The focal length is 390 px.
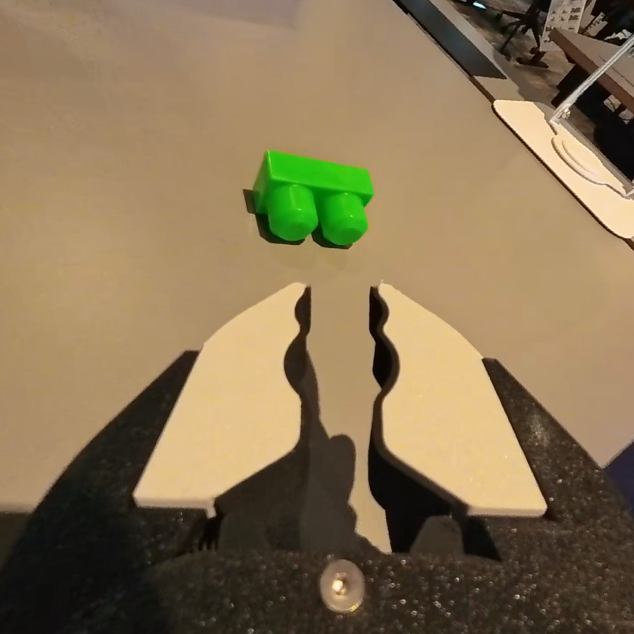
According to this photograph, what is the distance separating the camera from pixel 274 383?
0.084m

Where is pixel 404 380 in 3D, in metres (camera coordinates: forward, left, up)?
(0.084, -0.019, -0.014)

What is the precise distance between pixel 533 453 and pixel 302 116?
29.5cm

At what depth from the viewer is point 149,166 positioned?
0.217m

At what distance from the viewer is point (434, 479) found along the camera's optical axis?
0.064 metres

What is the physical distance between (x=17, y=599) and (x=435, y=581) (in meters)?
0.054

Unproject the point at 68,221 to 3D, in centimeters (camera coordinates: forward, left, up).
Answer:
(18.2, 11.0, 4.3)

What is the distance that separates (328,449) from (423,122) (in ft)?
1.086

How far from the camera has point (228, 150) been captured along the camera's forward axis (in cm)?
24.7

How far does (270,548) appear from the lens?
143 millimetres

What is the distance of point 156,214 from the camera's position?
7.94 inches

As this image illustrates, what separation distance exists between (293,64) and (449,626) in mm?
388

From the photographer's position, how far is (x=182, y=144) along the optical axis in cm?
23.5

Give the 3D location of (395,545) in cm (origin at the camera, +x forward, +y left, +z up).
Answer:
(15.7, -3.3, -9.2)

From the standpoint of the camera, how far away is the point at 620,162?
169.6cm

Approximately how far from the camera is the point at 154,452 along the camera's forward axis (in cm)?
7.1
